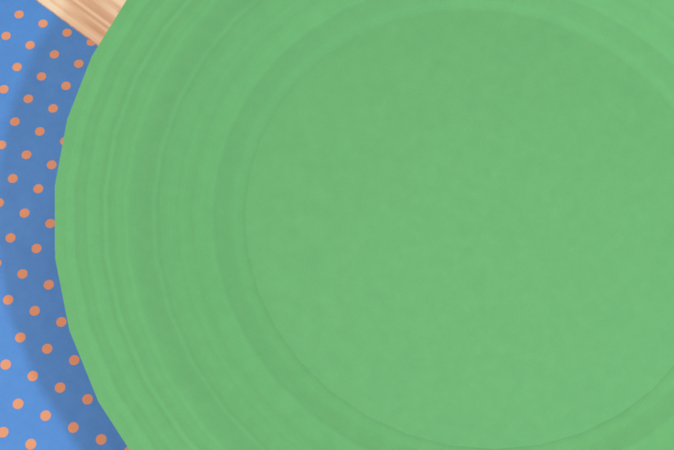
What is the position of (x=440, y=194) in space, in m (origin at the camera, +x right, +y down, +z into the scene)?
(0.030, -0.009, 0.329)

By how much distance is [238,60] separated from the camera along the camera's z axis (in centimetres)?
33.7

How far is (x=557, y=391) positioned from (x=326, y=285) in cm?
6.9

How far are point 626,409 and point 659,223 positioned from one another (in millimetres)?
56

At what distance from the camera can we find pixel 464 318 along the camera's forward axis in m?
0.32

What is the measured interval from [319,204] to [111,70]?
0.07m

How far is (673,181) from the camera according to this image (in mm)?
331

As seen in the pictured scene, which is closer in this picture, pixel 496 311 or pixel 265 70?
pixel 496 311

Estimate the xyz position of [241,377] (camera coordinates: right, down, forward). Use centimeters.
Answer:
(-2.5, 4.0, 30.2)

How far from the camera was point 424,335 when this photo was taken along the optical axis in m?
0.31

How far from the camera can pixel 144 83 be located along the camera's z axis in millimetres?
325

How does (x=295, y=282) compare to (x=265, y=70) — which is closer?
(x=295, y=282)

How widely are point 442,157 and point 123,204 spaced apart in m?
0.09

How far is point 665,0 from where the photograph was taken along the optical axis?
1.134 ft

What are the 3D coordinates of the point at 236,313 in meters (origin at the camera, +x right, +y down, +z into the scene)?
(-0.027, 0.024, 0.311)

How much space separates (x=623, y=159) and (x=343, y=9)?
3.72 inches

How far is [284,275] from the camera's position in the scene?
0.32 meters

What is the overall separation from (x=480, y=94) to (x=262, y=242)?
80 millimetres

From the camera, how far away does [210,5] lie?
1.105 feet

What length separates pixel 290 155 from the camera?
332 millimetres
